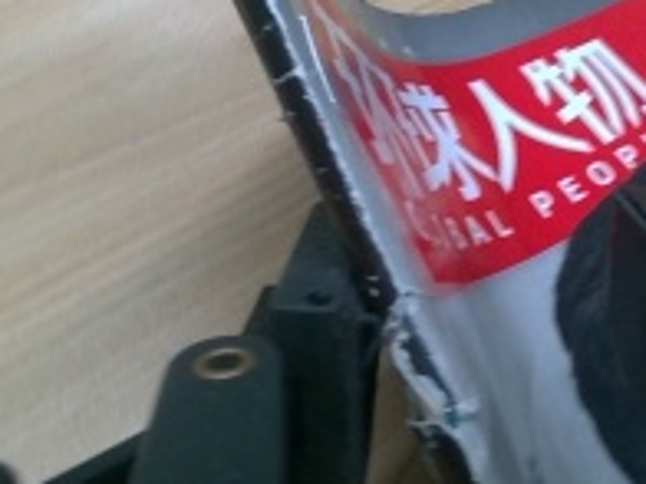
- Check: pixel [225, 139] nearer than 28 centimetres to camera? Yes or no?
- yes
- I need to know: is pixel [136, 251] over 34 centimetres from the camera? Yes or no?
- no
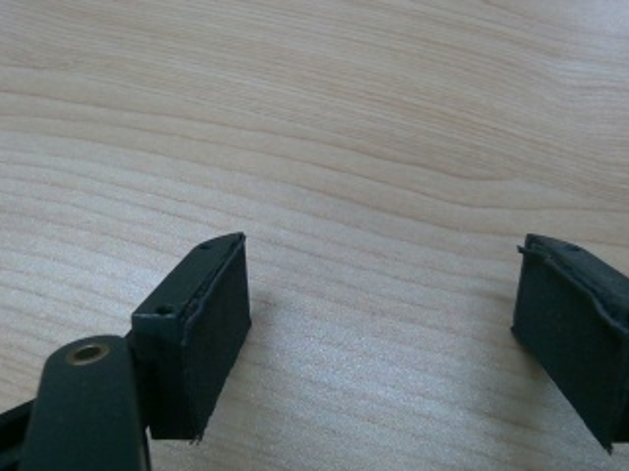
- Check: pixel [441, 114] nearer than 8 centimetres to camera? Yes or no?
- no
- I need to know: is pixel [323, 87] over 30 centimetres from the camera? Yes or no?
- no
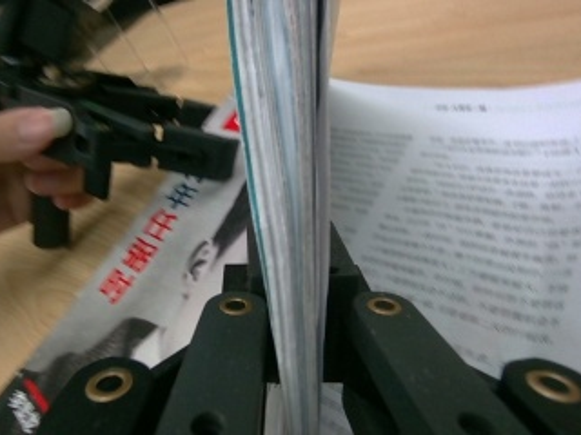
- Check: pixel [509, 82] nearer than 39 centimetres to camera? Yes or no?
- yes
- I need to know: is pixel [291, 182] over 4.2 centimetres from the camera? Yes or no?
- yes
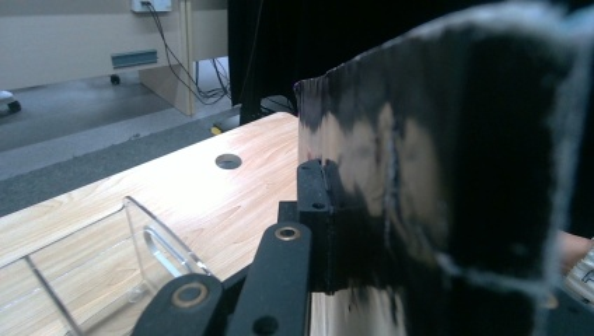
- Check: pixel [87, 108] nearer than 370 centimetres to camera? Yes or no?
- yes
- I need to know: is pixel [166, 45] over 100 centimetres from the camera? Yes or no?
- yes
